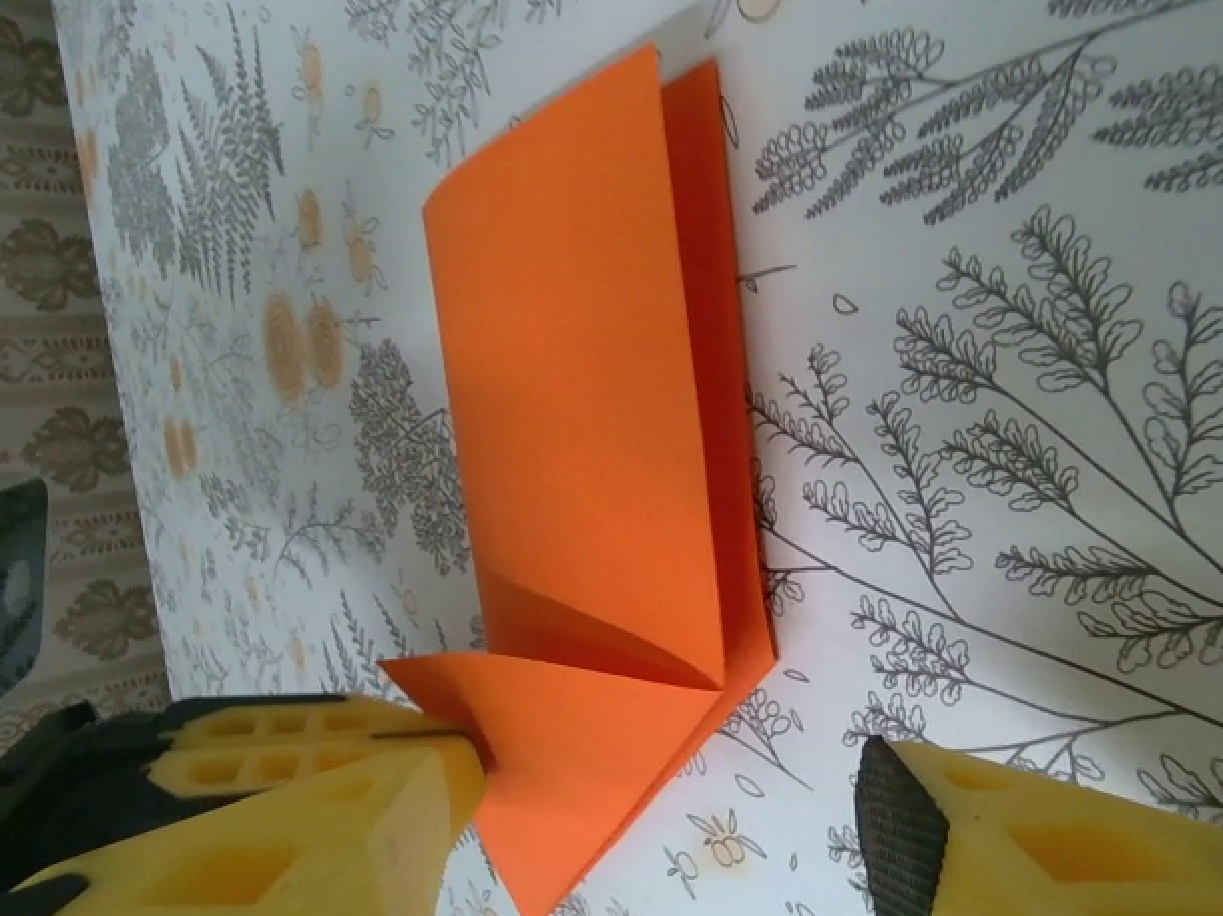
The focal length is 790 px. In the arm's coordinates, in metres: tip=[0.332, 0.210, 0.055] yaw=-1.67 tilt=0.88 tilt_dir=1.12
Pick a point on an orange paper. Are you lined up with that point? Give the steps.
Orange paper: pixel (583, 260)
Where the gripper would land if it went straight down: (861, 677)
Gap right in the picture ≈ -0.052 m
Gap up in the picture ≈ 0.067 m
Picture right, in the arm's axes = (cos(yaw), sin(yaw)) = (cos(-1.67), sin(-1.67)) = (-0.099, -0.995)
Picture up, in the arm's axes = (-sin(yaw), cos(yaw)) = (0.995, -0.099)
Move = gap right × picture right + gap up × picture up = -0.052 × (-0.099, -0.995) + 0.067 × (0.995, -0.099) = (0.072, 0.045) m
New position = tip + move = (0.332, 0.210) + (0.072, 0.045) = (0.404, 0.255) m
Length of the move = √(0.072² + 0.045²) = 0.085 m
Lined up (within 0.02 m)? 0.085 ≥ 0.02, so no
